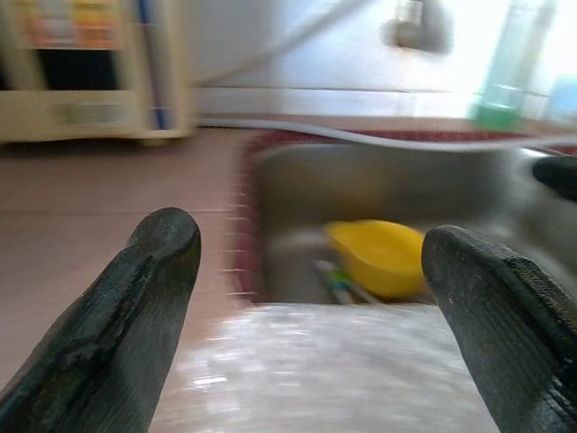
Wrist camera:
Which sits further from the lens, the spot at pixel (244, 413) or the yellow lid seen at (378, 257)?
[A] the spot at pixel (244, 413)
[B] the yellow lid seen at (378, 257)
B
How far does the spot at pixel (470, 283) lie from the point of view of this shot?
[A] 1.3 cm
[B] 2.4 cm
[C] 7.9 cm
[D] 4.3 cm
C
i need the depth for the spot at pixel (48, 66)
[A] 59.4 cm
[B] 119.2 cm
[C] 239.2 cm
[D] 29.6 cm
D
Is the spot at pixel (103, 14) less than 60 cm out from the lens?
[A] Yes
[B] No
A
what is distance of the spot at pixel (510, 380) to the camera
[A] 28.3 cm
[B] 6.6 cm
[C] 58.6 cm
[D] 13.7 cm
B
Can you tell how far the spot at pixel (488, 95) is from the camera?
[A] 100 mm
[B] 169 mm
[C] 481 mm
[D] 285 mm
C
